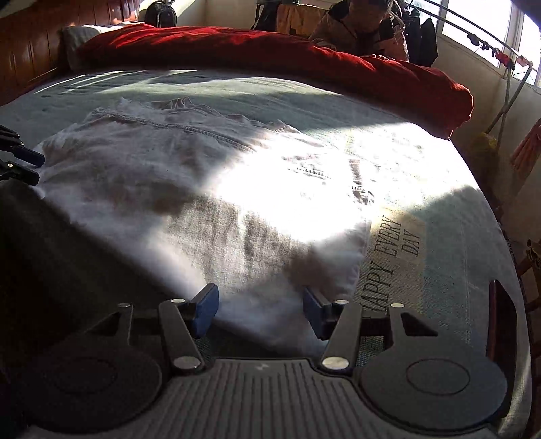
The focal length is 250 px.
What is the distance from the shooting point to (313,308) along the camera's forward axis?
0.388 feet

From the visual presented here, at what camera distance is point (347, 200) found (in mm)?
236

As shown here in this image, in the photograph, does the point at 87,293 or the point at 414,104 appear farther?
the point at 414,104

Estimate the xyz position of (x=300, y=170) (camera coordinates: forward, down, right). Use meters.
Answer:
(0.259, -0.066, 0.040)

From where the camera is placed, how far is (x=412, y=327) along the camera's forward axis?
7.5 centimetres

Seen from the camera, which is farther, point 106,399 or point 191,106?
point 191,106

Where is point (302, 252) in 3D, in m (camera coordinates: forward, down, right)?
(0.187, 0.015, 0.030)

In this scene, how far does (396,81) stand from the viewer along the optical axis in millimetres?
569

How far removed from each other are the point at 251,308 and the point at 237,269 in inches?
1.20

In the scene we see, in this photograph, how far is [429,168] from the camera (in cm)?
35.2

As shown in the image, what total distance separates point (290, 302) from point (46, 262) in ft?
0.72

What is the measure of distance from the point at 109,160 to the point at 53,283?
0.489 feet

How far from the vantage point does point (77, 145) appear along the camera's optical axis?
0.867 ft

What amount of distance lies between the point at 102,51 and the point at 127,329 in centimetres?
139.1

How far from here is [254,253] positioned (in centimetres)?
18.5

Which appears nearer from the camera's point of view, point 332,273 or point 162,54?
point 332,273

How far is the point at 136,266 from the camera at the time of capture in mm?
164
